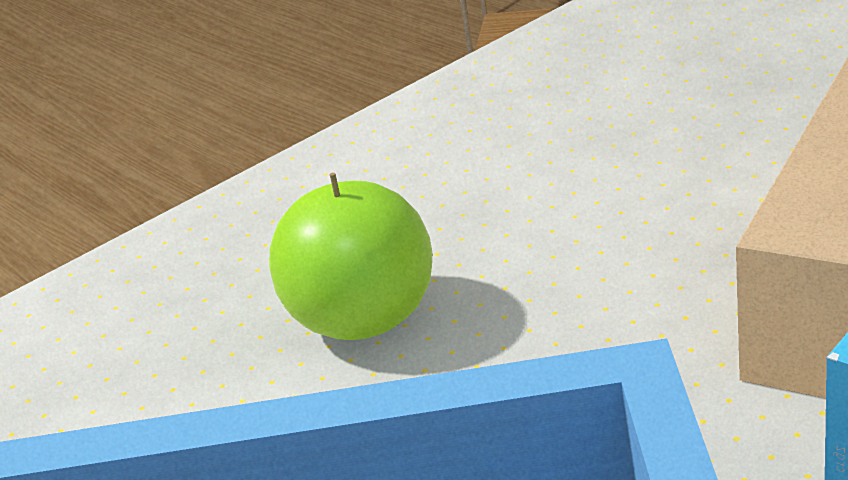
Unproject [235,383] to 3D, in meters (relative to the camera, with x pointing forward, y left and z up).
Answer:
(0.536, 0.077, -0.059)

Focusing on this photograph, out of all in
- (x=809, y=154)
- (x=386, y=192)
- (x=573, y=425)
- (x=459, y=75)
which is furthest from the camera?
(x=459, y=75)

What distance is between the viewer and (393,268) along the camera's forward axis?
51.6 centimetres

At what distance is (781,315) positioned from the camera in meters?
0.464

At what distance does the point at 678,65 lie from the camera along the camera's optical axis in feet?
2.353

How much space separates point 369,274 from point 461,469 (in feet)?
0.882

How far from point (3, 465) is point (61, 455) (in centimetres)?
1.1

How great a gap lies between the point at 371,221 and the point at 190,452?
28.1 cm

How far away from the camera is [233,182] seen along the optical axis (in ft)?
2.236

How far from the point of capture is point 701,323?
0.523 m

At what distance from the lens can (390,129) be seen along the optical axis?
0.705m

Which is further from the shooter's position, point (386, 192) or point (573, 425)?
point (386, 192)

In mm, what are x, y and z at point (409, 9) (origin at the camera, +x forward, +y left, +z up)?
(2455, 27, 432)

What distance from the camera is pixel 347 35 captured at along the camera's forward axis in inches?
94.34

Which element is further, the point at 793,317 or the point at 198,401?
the point at 198,401

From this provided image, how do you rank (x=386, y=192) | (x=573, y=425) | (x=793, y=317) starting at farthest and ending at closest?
(x=386, y=192), (x=793, y=317), (x=573, y=425)

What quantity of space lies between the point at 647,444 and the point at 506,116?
19.14 inches

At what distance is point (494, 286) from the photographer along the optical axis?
22.31 inches

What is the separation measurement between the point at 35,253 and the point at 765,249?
5.242 ft

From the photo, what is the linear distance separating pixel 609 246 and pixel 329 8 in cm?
200.9

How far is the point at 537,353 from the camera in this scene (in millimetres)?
523

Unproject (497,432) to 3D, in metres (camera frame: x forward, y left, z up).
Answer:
(0.241, -0.014, -0.035)
